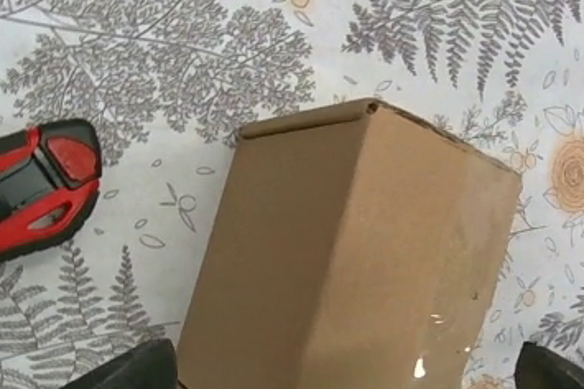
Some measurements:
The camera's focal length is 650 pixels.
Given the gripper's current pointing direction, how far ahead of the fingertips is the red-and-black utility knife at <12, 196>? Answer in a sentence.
The forward offset of the red-and-black utility knife at <12, 196> from the gripper's fingertips along the gripper's axis is 7.8 cm.

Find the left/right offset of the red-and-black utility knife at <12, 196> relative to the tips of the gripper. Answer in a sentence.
Measured left/right from the fingertips, the red-and-black utility knife at <12, 196> sits 11.4 cm to the left.

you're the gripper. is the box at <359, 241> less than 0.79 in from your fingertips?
No.

